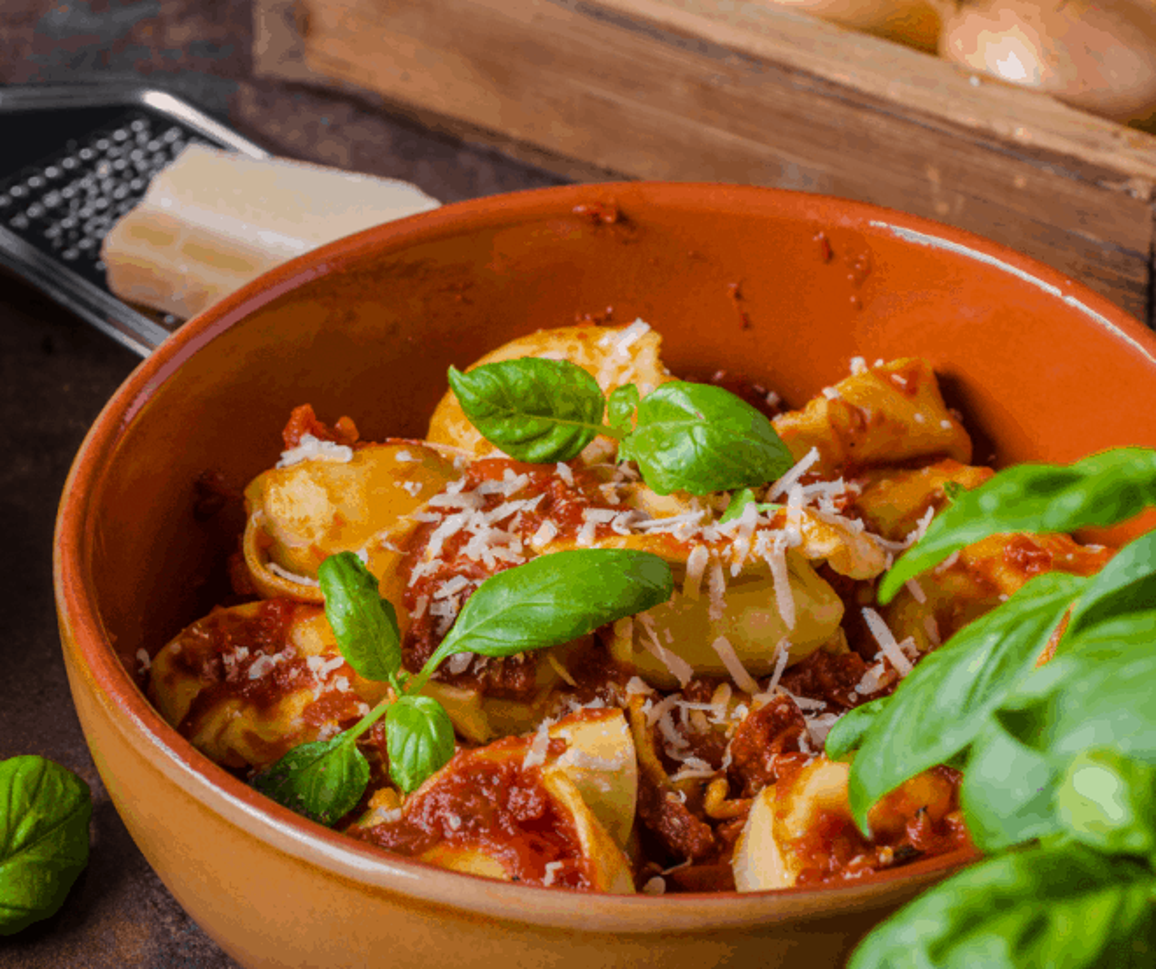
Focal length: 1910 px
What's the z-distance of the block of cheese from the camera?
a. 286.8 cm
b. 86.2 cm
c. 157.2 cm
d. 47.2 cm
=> d
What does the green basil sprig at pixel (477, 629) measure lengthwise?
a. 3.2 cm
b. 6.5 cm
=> b
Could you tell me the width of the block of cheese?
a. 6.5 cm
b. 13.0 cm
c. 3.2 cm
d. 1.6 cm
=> c
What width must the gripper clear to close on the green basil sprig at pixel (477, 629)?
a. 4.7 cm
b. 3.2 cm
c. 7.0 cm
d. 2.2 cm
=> b
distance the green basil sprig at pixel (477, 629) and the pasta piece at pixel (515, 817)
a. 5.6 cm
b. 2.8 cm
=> b
